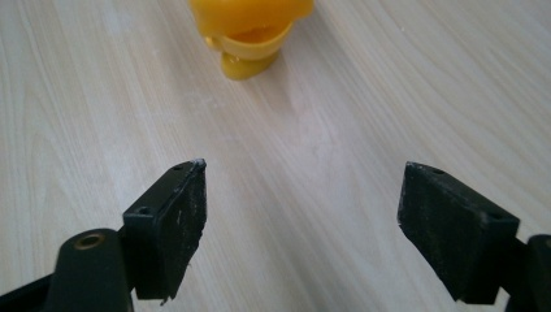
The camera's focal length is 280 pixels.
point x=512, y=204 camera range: 196 millimetres.
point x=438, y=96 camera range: 224 millimetres.
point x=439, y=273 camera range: 78 millimetres.
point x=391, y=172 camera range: 202 millimetres.
